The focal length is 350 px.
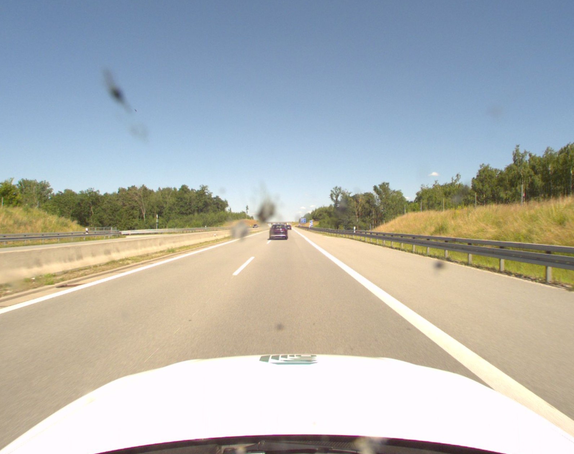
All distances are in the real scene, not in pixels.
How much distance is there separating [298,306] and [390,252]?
1316 centimetres

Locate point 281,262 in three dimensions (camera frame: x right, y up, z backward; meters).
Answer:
(-0.24, -1.42, -14.42)

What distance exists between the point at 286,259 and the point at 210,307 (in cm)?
917

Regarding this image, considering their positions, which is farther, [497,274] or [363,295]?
[497,274]

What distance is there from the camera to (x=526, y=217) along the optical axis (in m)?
17.0

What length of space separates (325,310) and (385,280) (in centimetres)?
387

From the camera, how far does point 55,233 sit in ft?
102

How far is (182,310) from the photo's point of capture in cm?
630

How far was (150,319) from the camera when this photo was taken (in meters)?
5.74

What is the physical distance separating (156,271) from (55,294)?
3836 mm

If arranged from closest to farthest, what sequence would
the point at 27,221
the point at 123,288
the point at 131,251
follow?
1. the point at 123,288
2. the point at 131,251
3. the point at 27,221

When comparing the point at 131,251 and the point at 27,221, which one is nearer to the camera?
the point at 131,251

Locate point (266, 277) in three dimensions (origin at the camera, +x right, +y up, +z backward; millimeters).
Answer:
(-583, -1443, -10048)

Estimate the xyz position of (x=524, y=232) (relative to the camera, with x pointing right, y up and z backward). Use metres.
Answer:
(10.36, -0.25, -15.34)

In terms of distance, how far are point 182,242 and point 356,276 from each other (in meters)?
16.2

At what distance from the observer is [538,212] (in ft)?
53.4

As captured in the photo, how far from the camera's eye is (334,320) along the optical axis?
18.1 ft

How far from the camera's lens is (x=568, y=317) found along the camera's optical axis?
18.4ft

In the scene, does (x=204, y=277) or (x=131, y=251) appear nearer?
(x=204, y=277)

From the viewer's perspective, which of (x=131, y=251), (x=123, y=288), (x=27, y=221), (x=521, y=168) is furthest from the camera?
(x=521, y=168)

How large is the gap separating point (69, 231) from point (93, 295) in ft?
120

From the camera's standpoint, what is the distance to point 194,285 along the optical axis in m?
8.99

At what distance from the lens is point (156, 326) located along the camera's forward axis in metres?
5.32
